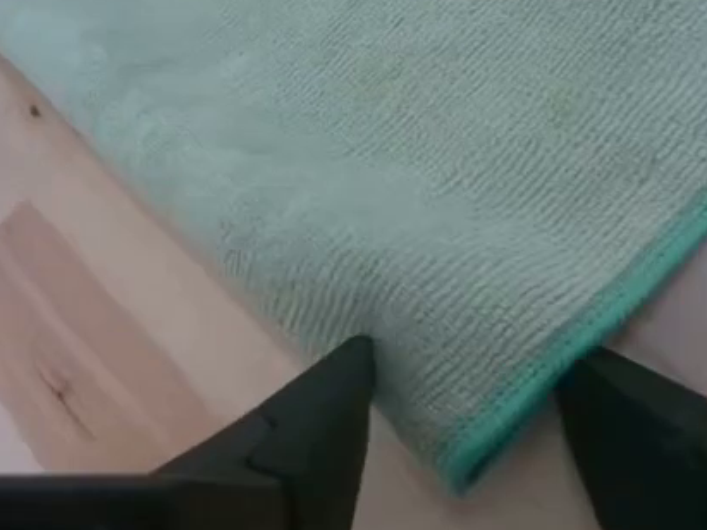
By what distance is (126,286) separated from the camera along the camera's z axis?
15.3 cm

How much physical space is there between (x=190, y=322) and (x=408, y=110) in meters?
0.07

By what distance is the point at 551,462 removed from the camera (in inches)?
4.13

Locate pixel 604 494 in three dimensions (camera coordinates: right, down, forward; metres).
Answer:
(0.039, 0.036, 0.084)

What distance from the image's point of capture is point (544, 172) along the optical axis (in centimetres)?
11.9

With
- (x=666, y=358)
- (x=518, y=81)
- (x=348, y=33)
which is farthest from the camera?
(x=348, y=33)

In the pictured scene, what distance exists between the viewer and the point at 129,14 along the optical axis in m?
0.18

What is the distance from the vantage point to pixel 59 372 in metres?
0.15

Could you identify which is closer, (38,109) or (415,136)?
(415,136)

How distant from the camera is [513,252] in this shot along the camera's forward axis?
0.11 metres

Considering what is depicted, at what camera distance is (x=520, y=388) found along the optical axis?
4.02 inches

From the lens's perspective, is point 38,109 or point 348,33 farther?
point 38,109

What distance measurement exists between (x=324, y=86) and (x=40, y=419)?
0.11m

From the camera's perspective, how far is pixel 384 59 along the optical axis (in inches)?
5.69

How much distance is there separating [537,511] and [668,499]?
0.04 meters

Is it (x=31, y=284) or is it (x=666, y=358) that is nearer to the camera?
(x=666, y=358)

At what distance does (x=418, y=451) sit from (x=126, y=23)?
15.7 cm

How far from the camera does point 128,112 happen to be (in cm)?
16.4

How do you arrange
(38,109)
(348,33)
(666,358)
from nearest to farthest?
(666,358) < (348,33) < (38,109)

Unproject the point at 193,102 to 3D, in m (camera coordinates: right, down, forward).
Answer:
(-0.044, -0.045, 0.159)

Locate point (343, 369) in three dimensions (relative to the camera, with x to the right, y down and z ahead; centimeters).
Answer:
(-0.1, 1.6, 8.8)

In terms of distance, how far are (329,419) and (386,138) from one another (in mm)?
82

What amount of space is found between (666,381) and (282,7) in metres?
0.14
